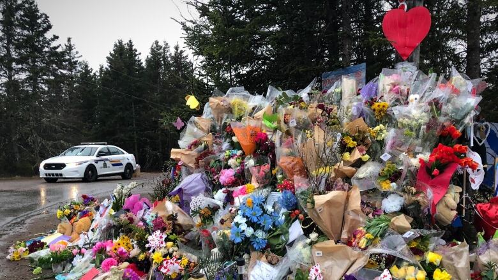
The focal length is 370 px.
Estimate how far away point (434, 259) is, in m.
2.832
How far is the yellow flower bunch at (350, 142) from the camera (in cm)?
407.8
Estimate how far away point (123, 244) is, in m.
4.158
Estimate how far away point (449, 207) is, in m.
3.432
